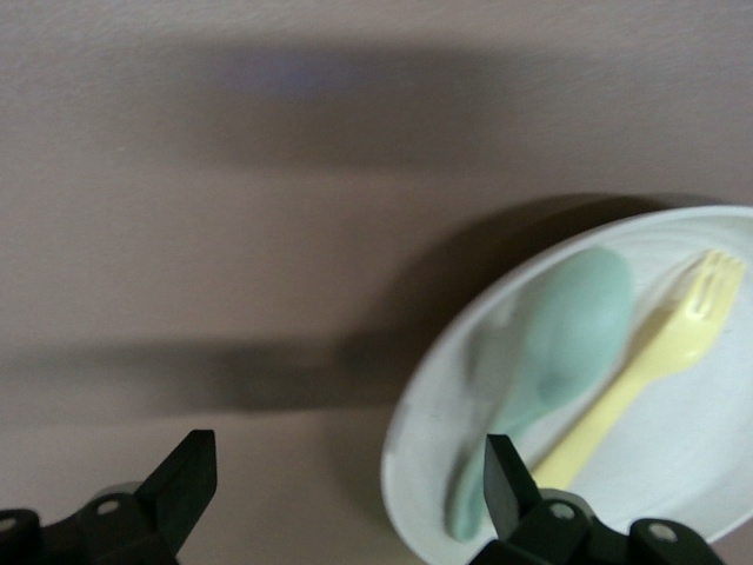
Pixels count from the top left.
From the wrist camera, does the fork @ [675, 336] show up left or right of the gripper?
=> Right, judging by the image.
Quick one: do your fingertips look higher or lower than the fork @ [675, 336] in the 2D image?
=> The fingertips are lower in the 2D image.
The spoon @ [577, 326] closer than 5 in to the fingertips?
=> yes
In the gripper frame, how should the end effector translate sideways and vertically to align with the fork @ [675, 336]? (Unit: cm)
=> The alignment correction needed for the fork @ [675, 336] in the gripper's own frame is 12.7 cm to the right and 4.2 cm up.
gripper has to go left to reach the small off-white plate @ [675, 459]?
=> no
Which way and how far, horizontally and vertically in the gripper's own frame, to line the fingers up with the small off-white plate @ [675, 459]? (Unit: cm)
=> It's 15.7 cm to the right and 2.8 cm down in the gripper's frame.
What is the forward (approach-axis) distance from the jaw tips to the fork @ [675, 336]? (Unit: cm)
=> About 1.8 cm, forward only.
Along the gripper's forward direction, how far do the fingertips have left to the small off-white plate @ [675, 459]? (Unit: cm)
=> About 5.8 cm, forward only.
